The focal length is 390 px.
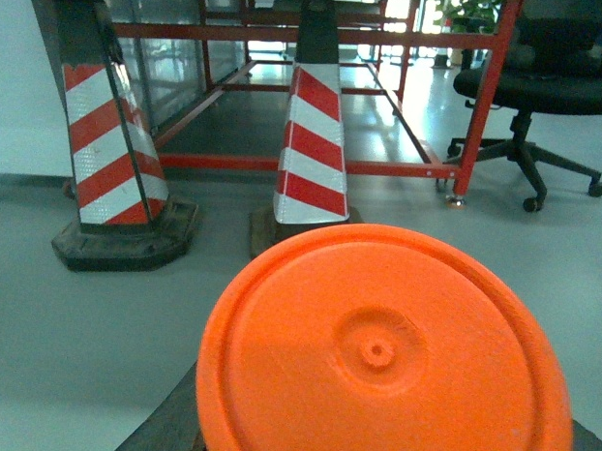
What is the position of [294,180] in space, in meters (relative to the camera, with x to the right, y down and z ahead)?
(-0.017, -0.120, 1.048)

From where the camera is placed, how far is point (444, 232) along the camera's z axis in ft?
4.173

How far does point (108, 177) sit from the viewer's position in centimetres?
101.0

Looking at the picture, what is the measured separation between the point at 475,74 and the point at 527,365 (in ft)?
5.197

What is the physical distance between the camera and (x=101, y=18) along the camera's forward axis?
897 mm

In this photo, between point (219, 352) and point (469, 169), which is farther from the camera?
point (469, 169)

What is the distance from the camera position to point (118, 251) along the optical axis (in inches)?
40.64

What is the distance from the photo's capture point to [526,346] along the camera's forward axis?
0.063 meters

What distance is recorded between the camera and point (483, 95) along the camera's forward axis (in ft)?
4.041

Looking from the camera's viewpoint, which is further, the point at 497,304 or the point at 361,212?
the point at 361,212

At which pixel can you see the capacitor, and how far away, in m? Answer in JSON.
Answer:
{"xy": [381, 352], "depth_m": 0.065}

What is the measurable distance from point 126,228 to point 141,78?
952 mm

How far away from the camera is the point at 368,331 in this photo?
0.066m

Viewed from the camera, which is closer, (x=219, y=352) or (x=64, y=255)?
(x=219, y=352)

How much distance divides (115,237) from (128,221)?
60 mm

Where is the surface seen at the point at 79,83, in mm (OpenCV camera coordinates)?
(-511, -329, 915)

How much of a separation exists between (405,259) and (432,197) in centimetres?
150.9

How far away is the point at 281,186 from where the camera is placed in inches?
42.23
